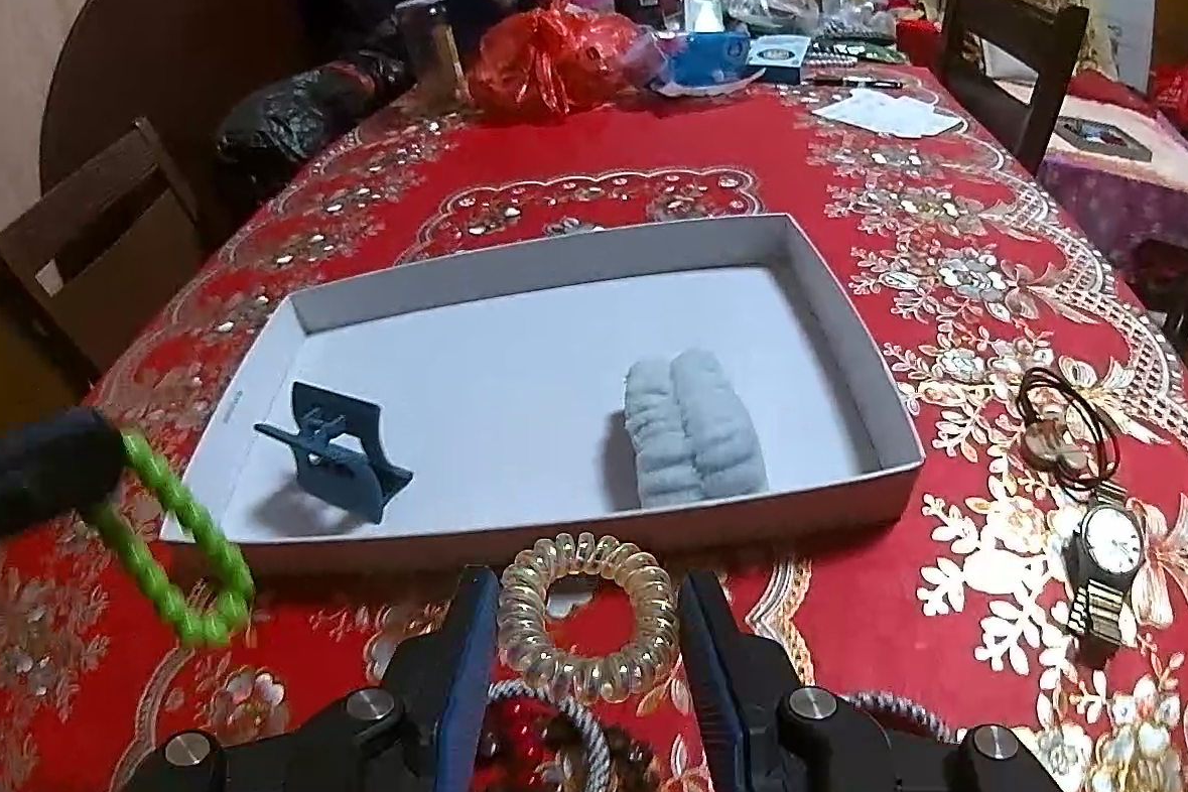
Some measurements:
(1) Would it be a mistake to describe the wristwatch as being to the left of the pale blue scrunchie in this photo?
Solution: yes
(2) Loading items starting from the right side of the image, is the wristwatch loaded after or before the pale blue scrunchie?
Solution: before
